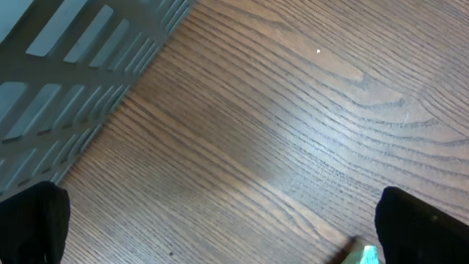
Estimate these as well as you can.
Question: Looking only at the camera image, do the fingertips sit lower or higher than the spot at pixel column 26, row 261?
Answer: Higher

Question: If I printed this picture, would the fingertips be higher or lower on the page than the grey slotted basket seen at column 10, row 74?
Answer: Lower

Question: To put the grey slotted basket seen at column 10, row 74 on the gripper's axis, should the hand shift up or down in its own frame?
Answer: Up

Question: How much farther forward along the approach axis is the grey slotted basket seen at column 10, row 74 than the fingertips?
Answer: 1.3 in

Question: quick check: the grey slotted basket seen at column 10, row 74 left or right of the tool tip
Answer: Left

